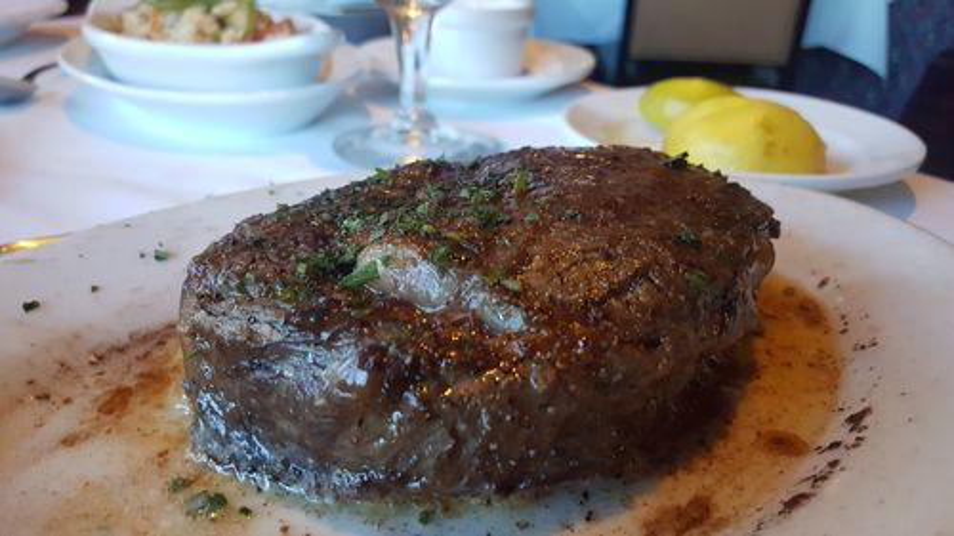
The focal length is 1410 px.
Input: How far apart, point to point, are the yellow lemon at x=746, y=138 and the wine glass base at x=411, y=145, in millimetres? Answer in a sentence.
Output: The estimated distance from the wine glass base at x=411, y=145 to the yellow lemon at x=746, y=138 is 167 millimetres.
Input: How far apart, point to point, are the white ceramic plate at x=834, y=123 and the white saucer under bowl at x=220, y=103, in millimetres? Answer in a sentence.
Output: The estimated distance from the white saucer under bowl at x=220, y=103 to the white ceramic plate at x=834, y=123 is 305 millimetres.
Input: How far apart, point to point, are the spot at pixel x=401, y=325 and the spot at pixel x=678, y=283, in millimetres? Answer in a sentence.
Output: The estimated distance from the spot at pixel x=678, y=283 to the spot at pixel x=401, y=325 is 92 millimetres.
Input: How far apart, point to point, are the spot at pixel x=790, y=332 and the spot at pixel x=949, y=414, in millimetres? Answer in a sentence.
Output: The estimated distance from the spot at pixel x=949, y=414 to the spot at pixel x=790, y=332 is 84 millimetres.
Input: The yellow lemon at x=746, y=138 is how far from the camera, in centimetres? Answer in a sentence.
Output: In camera coordinates, the yellow lemon at x=746, y=138 has a depth of 61.5 centimetres.
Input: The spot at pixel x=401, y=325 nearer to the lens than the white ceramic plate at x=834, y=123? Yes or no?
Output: Yes
